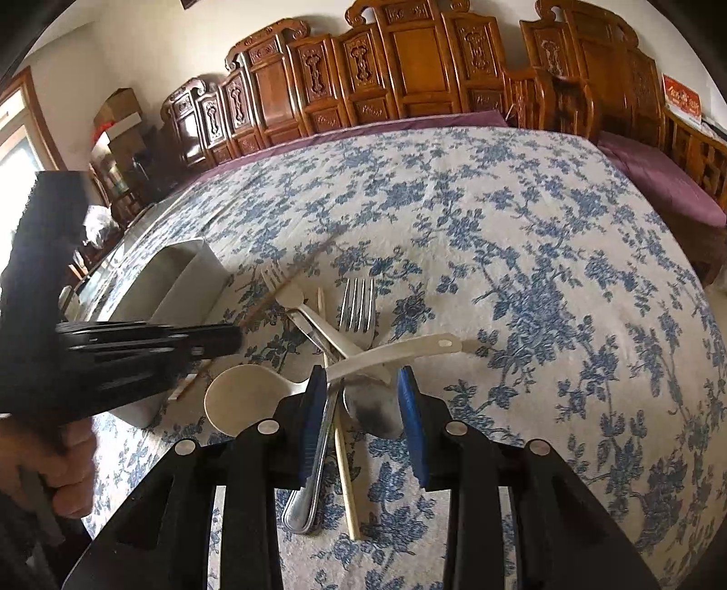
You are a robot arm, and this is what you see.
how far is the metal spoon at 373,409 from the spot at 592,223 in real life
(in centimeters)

28.2 cm

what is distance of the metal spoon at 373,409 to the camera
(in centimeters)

16.3 cm

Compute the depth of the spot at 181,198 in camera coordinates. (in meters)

0.674 m

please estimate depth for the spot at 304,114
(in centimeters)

107.1 cm

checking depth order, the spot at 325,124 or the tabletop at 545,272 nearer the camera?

the tabletop at 545,272

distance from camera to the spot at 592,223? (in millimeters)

210 mm

